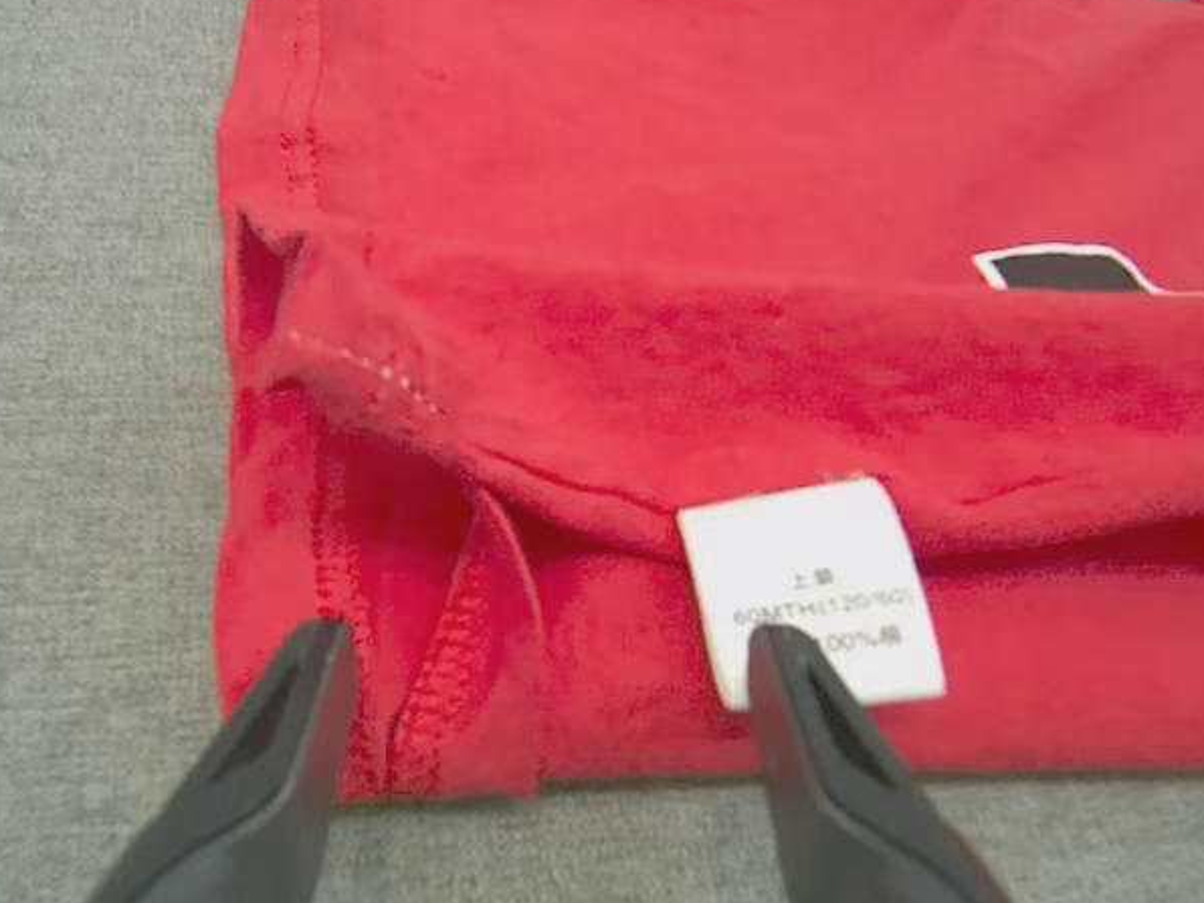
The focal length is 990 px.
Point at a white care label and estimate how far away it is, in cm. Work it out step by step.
Pixel: (796, 554)
Endpoints: (704, 624), (920, 581)
Apparent span = √((920 - 704)² + (624 - 581)²) = 220 px
Actual span ≈ 2.6 cm
Distance = focal length · actual span / apparent span = 990 · 2.6 / 220 = 11.7 cm
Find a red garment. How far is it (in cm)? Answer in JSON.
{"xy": [645, 184], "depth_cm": 18.6}
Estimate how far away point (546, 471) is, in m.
0.12
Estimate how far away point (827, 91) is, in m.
0.21
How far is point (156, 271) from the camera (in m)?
0.17
